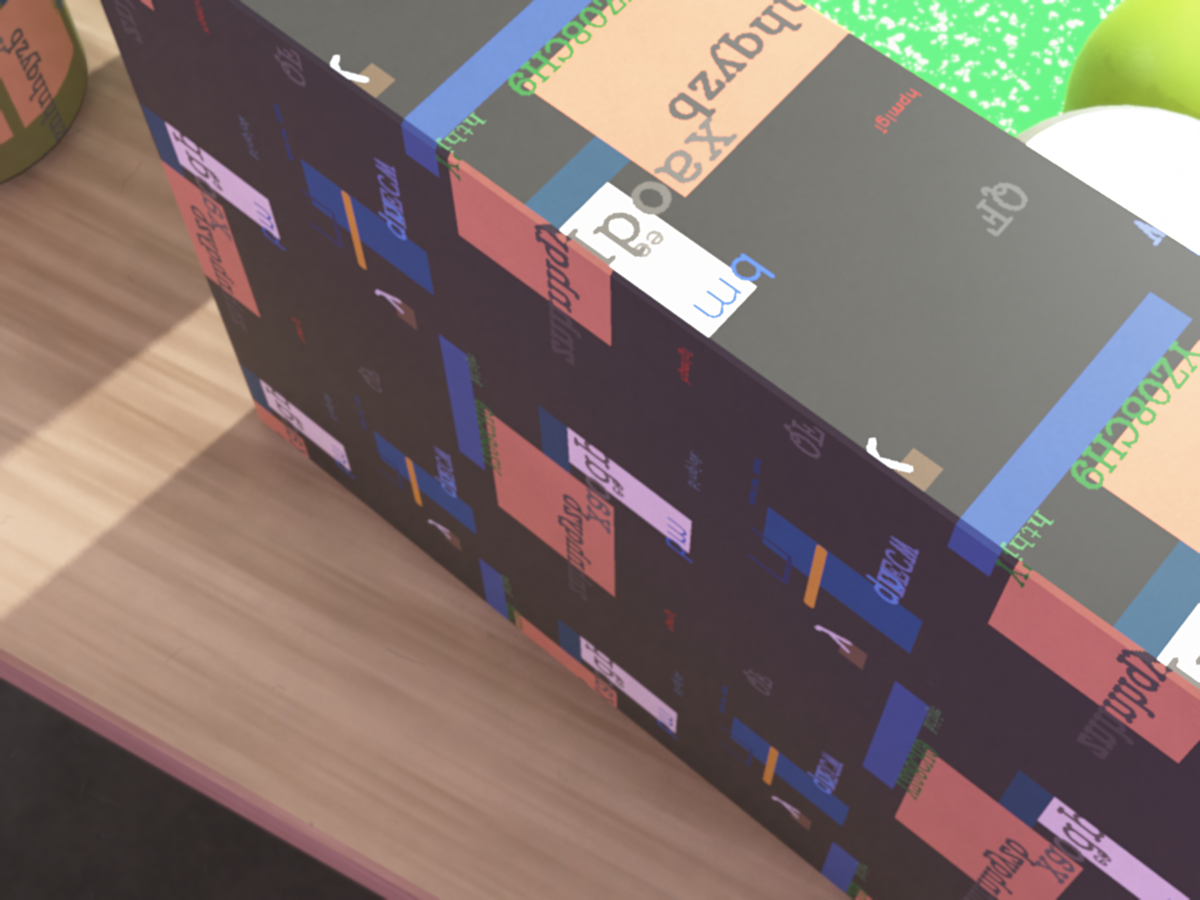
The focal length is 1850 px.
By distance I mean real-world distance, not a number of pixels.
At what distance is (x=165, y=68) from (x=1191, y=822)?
0.208 metres

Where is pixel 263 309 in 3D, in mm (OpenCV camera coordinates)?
(-71, -30, 389)

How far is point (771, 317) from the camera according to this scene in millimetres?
254

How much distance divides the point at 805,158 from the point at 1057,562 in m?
0.070

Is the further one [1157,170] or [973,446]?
[1157,170]

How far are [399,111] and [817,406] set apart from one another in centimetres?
7.7

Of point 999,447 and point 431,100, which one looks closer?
point 999,447

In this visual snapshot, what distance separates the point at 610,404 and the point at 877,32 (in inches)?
10.11

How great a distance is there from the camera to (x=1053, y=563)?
0.237m

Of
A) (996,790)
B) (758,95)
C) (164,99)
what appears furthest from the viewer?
(164,99)

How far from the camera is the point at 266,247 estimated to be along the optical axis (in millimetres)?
357

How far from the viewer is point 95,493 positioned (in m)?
0.453

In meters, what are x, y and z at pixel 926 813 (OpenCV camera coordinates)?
(0.059, 0.065, 0.331)

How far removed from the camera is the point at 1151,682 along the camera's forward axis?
0.771 feet

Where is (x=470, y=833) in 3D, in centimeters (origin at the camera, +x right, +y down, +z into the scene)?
(-2.9, 8.6, 41.4)

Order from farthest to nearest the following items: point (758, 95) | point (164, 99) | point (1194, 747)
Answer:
point (164, 99) → point (758, 95) → point (1194, 747)

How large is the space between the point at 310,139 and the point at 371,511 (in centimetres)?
16.4

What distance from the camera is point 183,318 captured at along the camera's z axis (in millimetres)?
475

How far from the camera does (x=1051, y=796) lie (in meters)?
0.285

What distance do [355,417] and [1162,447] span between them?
0.201 meters

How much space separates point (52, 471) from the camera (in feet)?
1.497

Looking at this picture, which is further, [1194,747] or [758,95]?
[758,95]

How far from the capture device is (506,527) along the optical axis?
382 mm
